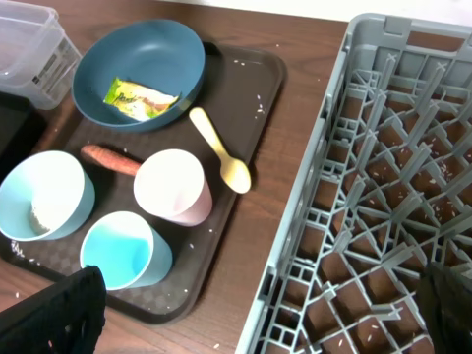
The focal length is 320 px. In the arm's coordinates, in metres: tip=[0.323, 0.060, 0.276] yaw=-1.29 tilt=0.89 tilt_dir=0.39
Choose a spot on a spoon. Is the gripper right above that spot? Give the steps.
Spoon: at (235, 173)
Going straight down, the gripper lands at: (290, 321)
Error right in the picture ≈ -0.062 m
Error up in the picture ≈ 0.170 m
Picture right, in the arm's axes = (cos(yaw), sin(yaw)) = (cos(-1.29), sin(-1.29)) = (0.277, -0.961)
Picture up, in the arm's axes = (-sin(yaw), cos(yaw)) = (0.961, 0.277)
Move = error right · picture right + error up · picture up = -0.062 · (0.277, -0.961) + 0.170 · (0.961, 0.277) = (0.146, 0.107) m
New position = tip + move = (0.323, 0.060) + (0.146, 0.107) = (0.469, 0.167) m
Distance to move = √(0.146² + 0.107²) = 0.181 m
Lined up (within 0.02 m)? 0.181 ≥ 0.02, so no
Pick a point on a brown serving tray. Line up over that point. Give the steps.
Brown serving tray: at (244, 78)
Going straight down, the gripper lands at: (290, 321)
Error right in the picture ≈ -0.059 m
Error up in the picture ≈ 0.342 m
Picture right, in the arm's axes = (cos(yaw), sin(yaw)) = (cos(-1.29), sin(-1.29)) = (0.277, -0.961)
Picture up, in the arm's axes = (-sin(yaw), cos(yaw)) = (0.961, 0.277)
Move = error right · picture right + error up · picture up = -0.059 · (0.277, -0.961) + 0.342 · (0.961, 0.277) = (0.312, 0.151) m
New position = tip + move = (0.323, 0.060) + (0.312, 0.151) = (0.635, 0.211) m
Distance to move = √(0.312² + 0.151²) = 0.347 m
Lined up before moving (within 0.02 m)? 0.347 ≥ 0.02, so no
